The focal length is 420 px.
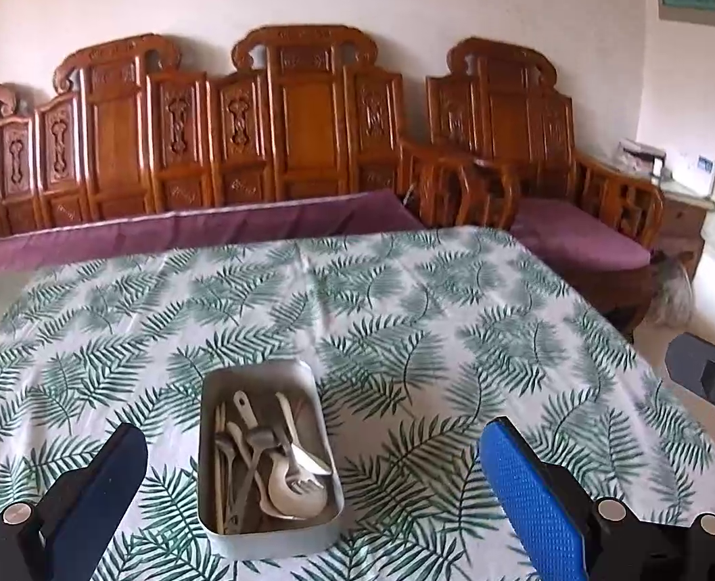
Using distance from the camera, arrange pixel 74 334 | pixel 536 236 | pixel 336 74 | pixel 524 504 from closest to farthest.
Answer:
pixel 524 504 < pixel 74 334 < pixel 536 236 < pixel 336 74

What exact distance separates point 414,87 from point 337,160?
0.438 meters

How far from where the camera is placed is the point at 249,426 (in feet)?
1.404

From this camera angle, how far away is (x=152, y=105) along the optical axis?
1.243 meters

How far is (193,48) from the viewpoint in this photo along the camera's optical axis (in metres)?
1.236

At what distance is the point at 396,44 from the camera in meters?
1.381

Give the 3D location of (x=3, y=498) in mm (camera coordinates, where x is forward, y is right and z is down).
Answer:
(288, -382, 227)

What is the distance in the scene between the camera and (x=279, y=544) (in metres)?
0.287

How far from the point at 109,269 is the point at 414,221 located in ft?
2.894

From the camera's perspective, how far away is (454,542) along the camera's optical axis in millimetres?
324

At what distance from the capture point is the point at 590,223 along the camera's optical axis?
137.0 centimetres

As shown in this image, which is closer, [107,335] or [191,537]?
[191,537]

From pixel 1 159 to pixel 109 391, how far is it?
56.65 inches

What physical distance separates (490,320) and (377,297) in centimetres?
18.8

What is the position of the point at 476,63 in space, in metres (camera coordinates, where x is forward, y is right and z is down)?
(1.426, 0.488, -0.891)

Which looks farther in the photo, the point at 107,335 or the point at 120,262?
the point at 120,262

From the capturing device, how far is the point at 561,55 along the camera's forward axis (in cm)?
149.1

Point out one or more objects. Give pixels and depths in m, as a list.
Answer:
- palm-leaf tablecloth (417, 335): 0.601 m
- grey metal tray (214, 409): 0.432 m
